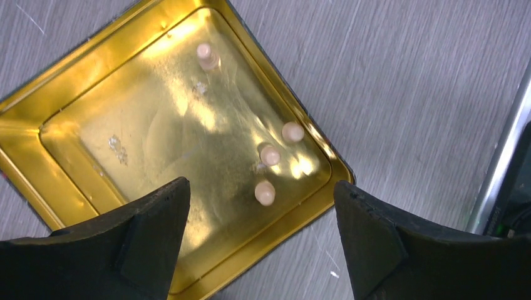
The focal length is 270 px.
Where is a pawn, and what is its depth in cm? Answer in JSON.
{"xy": [264, 190], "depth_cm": 20.1}
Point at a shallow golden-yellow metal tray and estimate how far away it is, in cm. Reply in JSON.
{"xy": [128, 120], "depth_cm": 20.6}
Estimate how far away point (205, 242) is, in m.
0.215
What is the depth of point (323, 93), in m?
0.216
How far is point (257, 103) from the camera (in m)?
0.210
